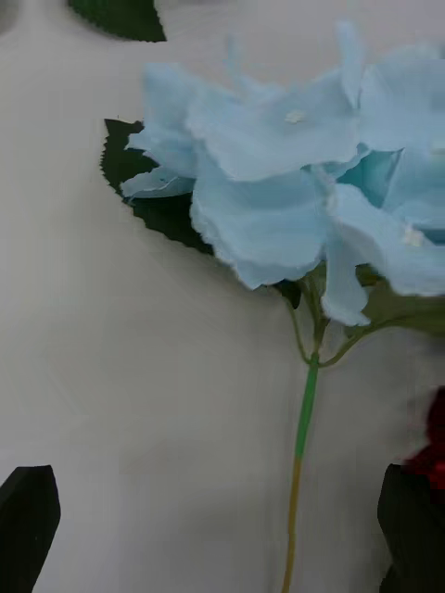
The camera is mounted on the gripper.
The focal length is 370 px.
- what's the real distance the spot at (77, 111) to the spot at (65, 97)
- 0.9 cm
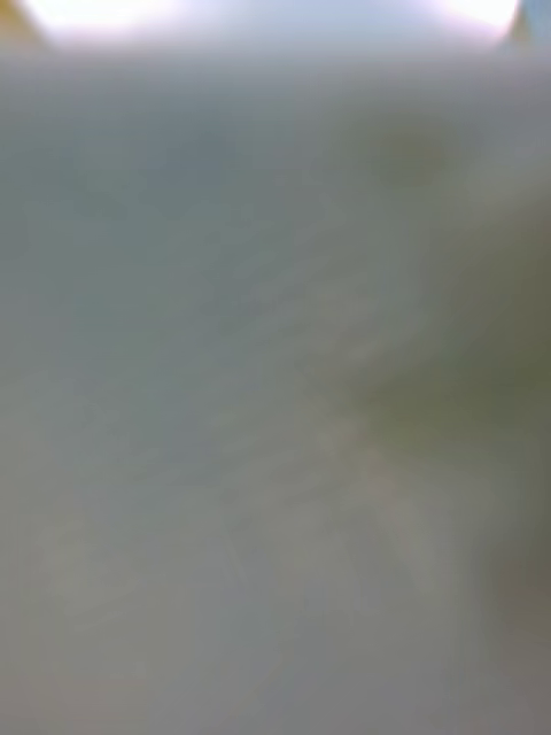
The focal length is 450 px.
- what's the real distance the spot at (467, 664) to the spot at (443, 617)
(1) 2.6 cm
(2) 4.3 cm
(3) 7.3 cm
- (1)
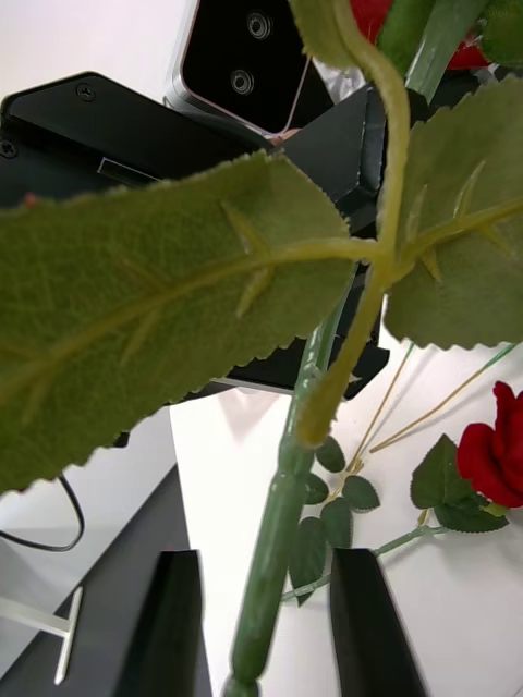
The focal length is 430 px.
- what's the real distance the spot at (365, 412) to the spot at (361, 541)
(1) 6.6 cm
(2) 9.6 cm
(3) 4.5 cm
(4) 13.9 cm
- (4)
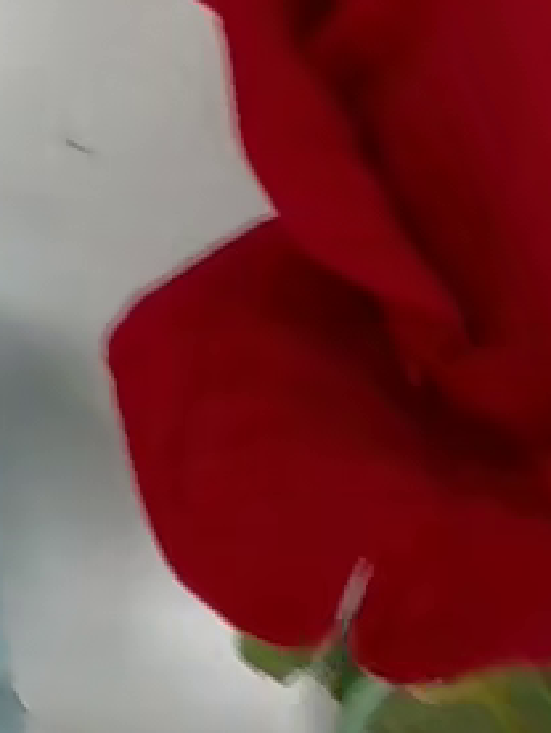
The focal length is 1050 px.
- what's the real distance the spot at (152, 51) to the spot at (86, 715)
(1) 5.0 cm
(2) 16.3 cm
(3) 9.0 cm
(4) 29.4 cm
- (3)
